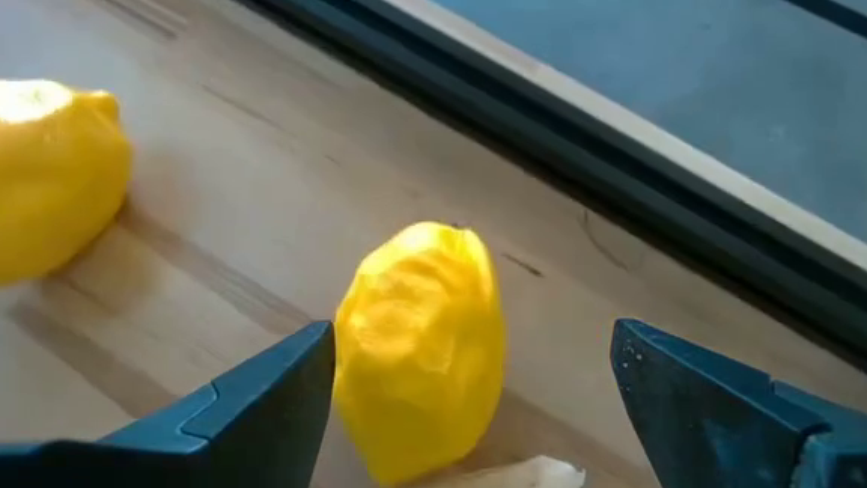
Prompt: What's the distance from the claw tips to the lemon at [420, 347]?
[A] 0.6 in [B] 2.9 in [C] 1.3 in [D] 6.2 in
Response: [A] 0.6 in

